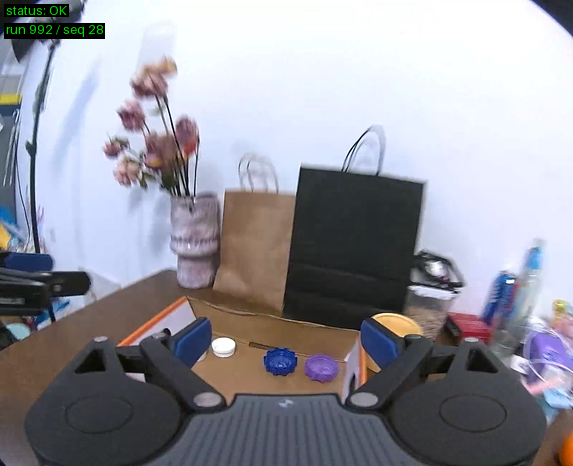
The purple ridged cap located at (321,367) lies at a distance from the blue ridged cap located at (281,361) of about 63 millimeters.
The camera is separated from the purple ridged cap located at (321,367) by 394 millimeters.
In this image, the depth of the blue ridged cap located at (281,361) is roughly 398 millimeters.
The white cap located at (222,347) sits 427 millimeters from the camera.
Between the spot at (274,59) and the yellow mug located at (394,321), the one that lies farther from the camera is the spot at (274,59).
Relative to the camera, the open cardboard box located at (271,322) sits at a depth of 449 millimeters.
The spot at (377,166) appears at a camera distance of 545 millimeters.
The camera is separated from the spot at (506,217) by 461 millimeters.
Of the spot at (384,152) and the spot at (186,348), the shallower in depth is the spot at (186,348).
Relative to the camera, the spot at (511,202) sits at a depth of 446 millimeters.
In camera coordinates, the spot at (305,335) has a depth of 438 millimeters.
